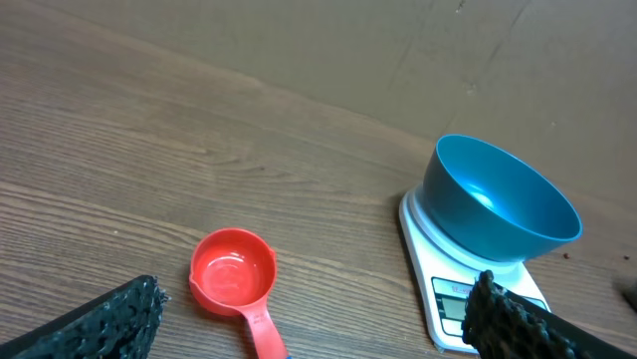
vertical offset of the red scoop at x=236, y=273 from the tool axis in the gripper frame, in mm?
down: 105 millimeters
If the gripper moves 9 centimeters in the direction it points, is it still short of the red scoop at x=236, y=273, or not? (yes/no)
yes
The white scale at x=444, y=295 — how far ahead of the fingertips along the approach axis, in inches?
6.2 inches
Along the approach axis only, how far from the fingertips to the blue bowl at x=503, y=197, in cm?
30.0 centimeters
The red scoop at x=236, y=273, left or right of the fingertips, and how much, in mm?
left: 65 millimeters
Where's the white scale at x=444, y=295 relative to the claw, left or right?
right
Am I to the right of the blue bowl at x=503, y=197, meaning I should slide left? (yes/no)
no
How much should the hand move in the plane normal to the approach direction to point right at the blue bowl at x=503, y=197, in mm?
right: 242 millimeters, down: 135 millimeters
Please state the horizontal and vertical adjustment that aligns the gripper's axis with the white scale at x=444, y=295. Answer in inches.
right: 4.7 inches, down: 6.4 inches
